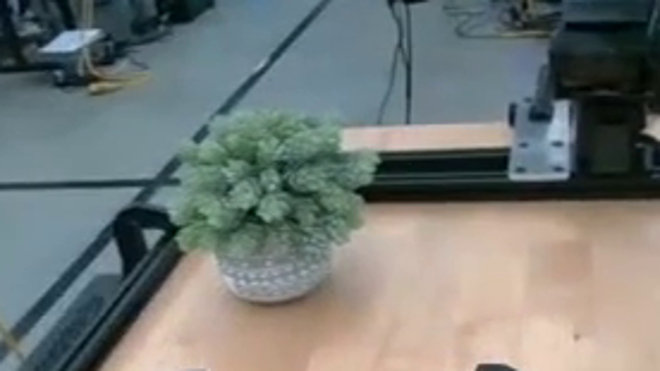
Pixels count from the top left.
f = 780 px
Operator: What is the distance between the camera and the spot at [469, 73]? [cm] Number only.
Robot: 353.3
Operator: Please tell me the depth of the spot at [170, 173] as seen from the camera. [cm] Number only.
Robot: 317.3
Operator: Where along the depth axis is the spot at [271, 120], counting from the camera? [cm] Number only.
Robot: 58.2
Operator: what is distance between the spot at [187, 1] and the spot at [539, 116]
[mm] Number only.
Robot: 4844
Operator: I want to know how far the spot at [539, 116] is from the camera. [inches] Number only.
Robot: 31.4
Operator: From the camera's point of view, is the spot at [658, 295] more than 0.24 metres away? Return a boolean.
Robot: true
